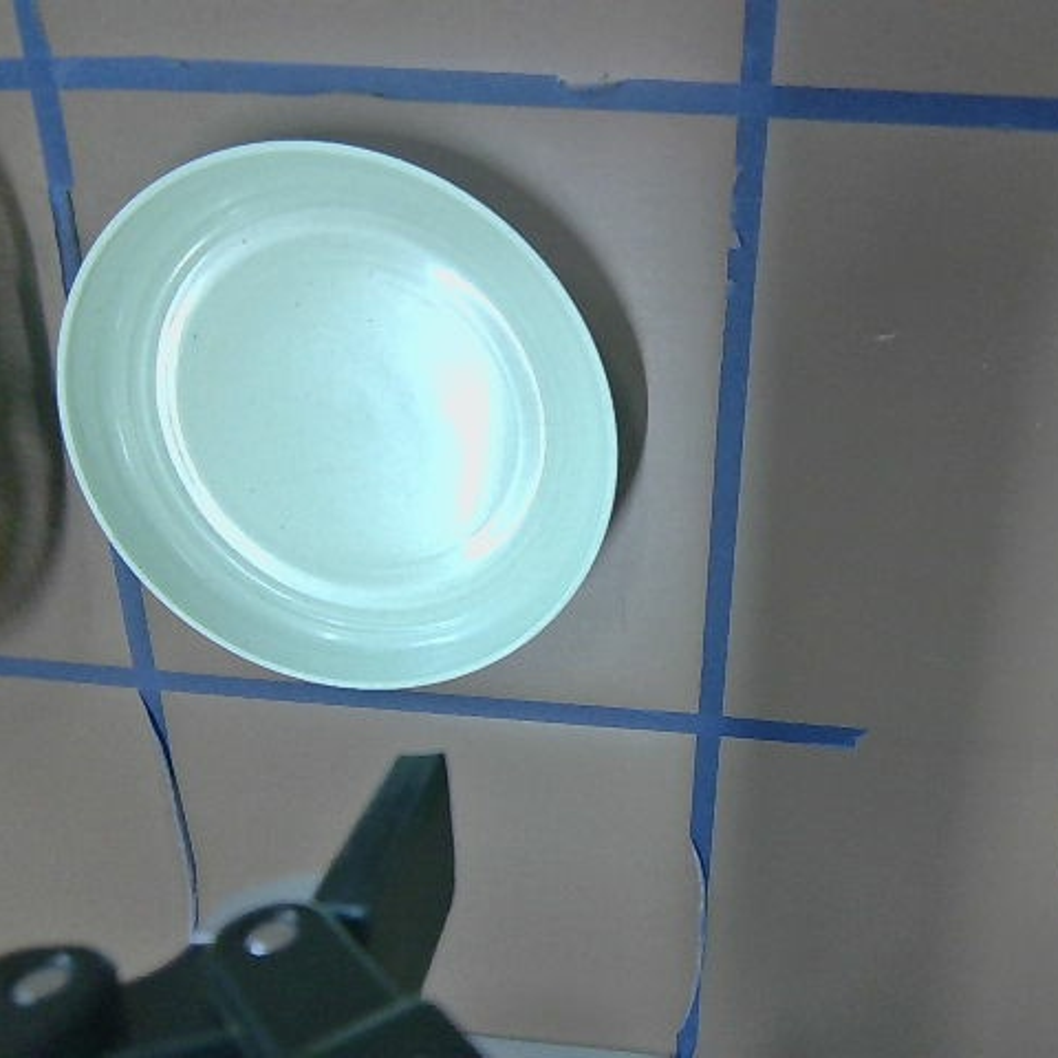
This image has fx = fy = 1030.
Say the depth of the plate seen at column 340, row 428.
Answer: 14.9 in
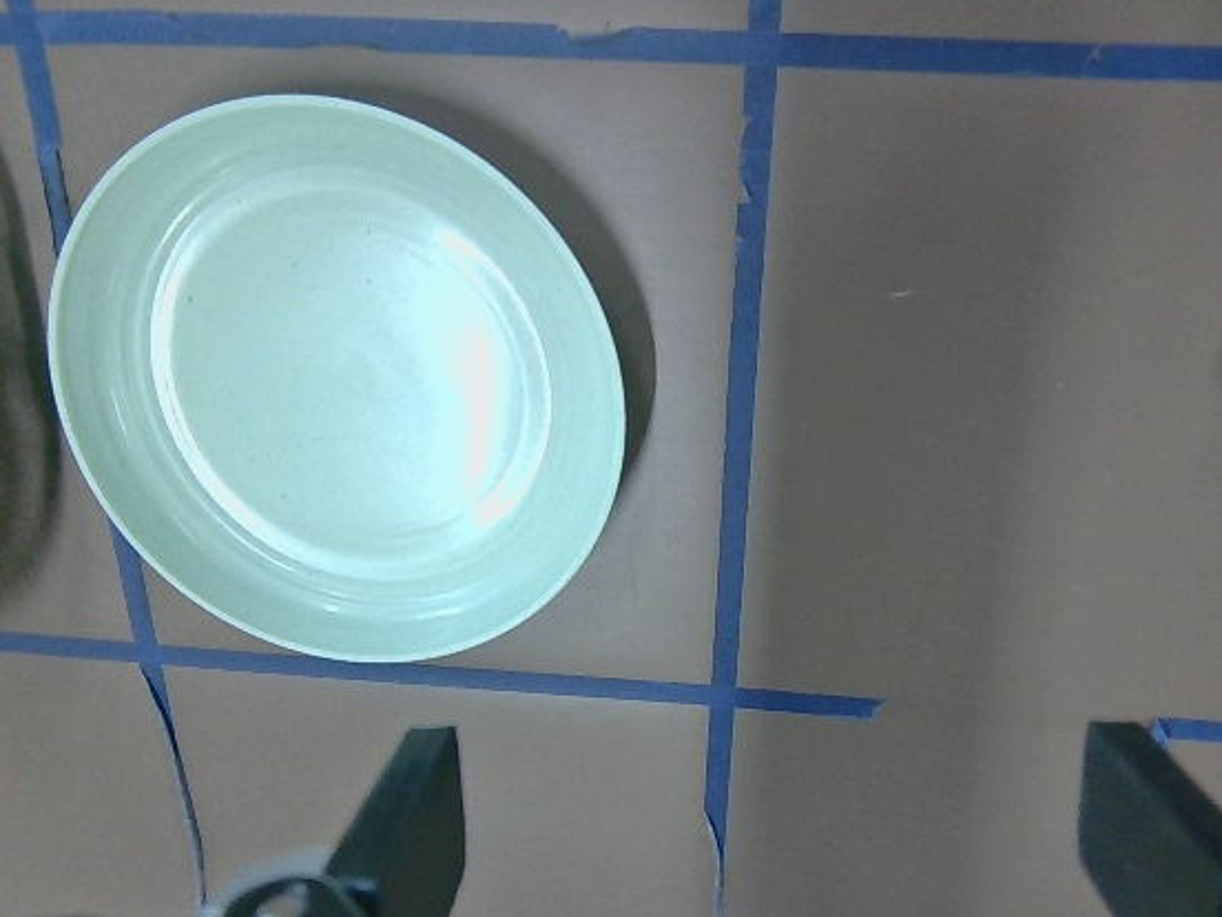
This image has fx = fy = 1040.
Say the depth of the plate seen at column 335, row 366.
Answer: 14.4 in
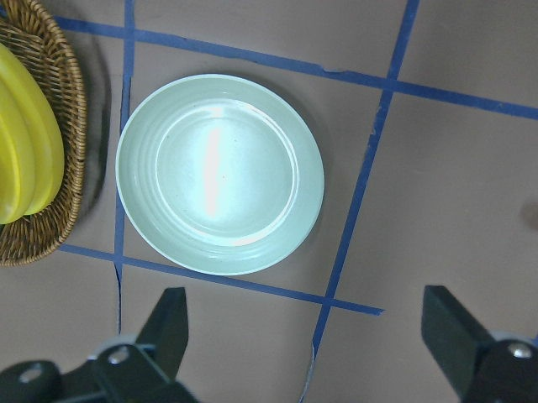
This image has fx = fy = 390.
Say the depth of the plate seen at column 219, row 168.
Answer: 15.2 in
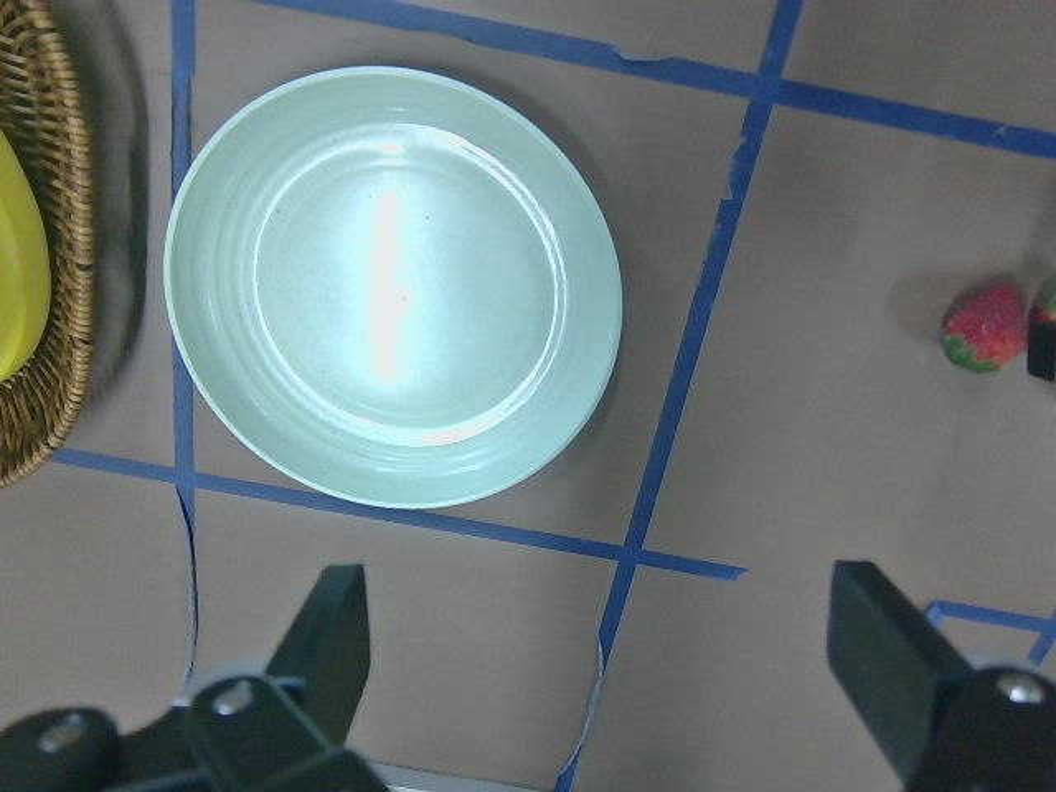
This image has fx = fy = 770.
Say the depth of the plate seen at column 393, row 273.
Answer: 13.7 in
